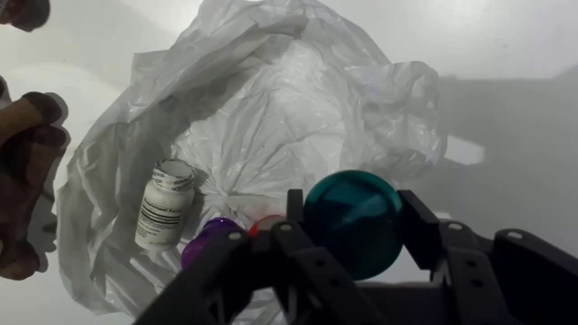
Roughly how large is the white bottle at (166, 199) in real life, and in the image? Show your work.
True span ≈ 9.1 cm
Opposite edges: (150, 250), (180, 160)
Span in the image = √((180 - 150)² + (250 - 160)²) = 95 px
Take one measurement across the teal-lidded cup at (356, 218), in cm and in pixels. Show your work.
True span ≈ 5.1 cm
Opposite edges: (318, 182), (397, 256)
Span in the image = √((397 - 318)² + (256 - 182)²) = 108 px
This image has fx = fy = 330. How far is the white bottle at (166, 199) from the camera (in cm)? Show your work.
Depth = focal length · true span / span in the image = 330 · 9.1 / 95 = 31.6 cm
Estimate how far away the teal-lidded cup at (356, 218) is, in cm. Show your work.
Depth = focal length · true span / span in the image = 330 · 5.1 / 108 = 15.6 cm
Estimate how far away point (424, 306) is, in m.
0.09
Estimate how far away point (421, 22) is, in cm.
27.7
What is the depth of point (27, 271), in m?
0.38
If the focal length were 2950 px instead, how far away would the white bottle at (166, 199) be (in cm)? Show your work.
Depth = focal length · true span / span in the image = 2950 · 9.1 / 95 = 282.6 cm
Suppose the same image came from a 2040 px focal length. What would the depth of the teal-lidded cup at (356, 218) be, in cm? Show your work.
Depth = focal length · true span / span in the image = 2040 · 5.1 / 108 = 96.3 cm
